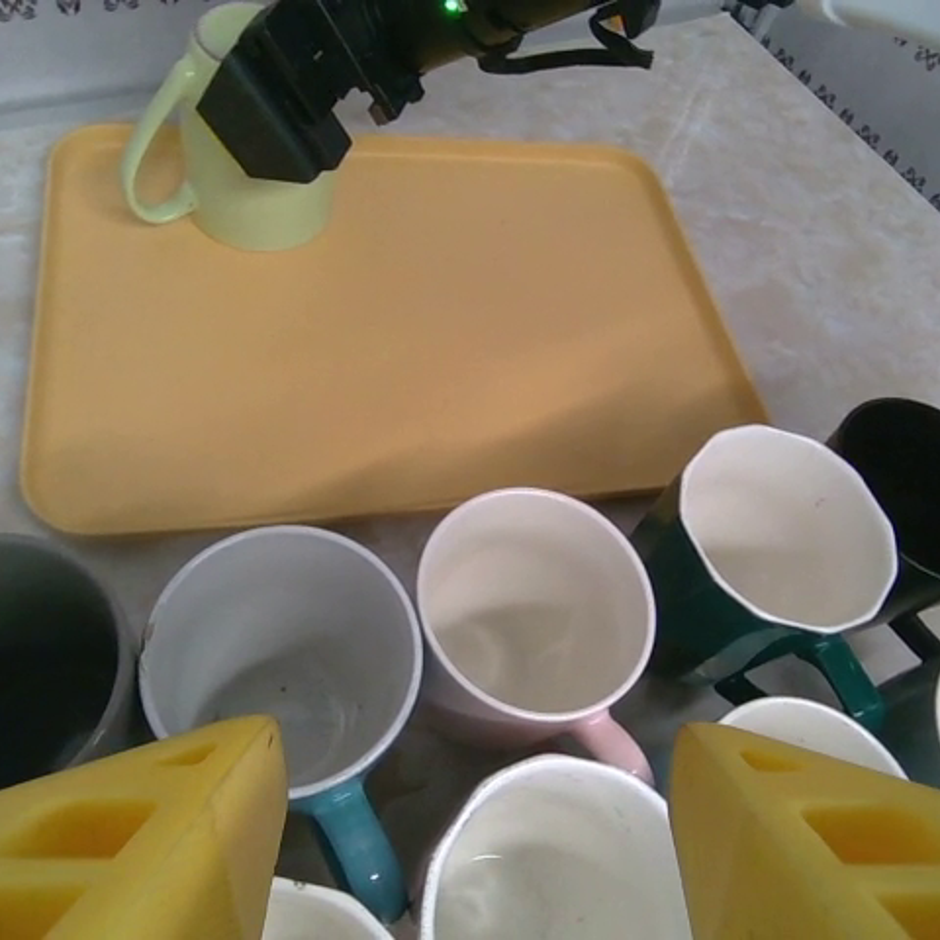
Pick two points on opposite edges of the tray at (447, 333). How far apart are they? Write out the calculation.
Actual size ~ 38.3 cm
Edge pixels: (34, 325), (736, 356)
Size in the image = sqrt((736 - 34)**2 + (356 - 325)**2) = 703 px
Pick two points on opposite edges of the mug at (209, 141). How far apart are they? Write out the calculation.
Actual size ~ 10.0 cm
Edge pixels: (174, 63), (259, 250)
Size in the image = sqrt((259 - 174)**2 + (250 - 63)**2) = 205 px
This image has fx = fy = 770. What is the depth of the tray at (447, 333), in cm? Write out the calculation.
Depth = focal length * actual size / size in the image = 770 * 38.3 / 703 = 42.0 cm
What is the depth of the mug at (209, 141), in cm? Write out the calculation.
Depth = focal length * actual size / size in the image = 770 * 10.0 / 205 = 37.6 cm
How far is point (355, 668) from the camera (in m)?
0.290
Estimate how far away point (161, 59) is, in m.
0.506
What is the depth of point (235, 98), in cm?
32.4
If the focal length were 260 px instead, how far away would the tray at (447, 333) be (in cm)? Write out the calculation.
Depth = focal length * actual size / size in the image = 260 * 38.3 / 703 = 14.2 cm
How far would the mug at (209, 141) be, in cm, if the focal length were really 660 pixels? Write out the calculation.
Depth = focal length * actual size / size in the image = 660 * 10.0 / 205 = 32.2 cm
